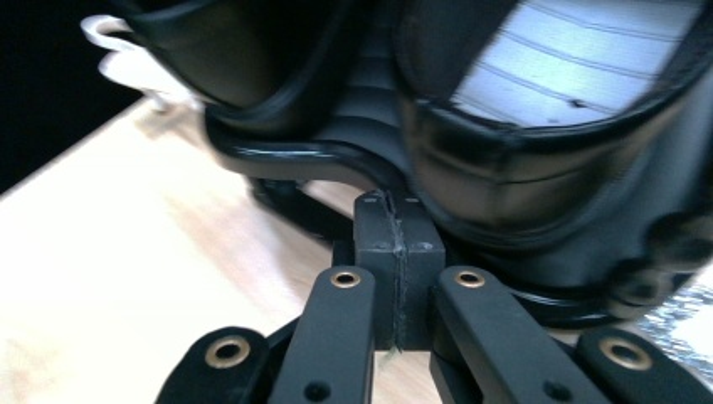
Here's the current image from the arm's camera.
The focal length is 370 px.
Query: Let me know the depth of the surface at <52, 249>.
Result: Around 33.3 cm.
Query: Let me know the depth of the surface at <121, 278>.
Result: Around 30.3 cm.
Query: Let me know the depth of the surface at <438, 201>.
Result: Around 11.5 cm.
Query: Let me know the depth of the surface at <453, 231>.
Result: Around 12.7 cm.
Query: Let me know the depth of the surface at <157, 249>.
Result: Around 31.5 cm.
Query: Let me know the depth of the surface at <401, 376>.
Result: Around 22.8 cm.
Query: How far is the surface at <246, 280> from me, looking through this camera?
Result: Around 28.4 cm.
